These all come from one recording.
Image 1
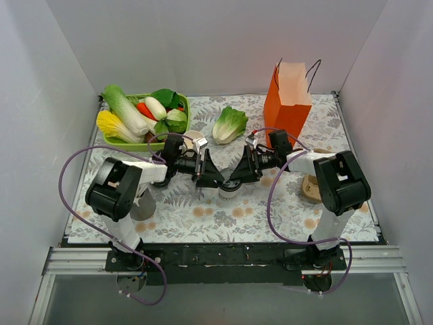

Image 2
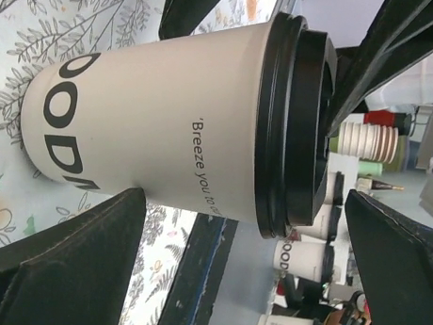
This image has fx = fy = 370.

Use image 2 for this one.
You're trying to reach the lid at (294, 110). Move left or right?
My answer: right.
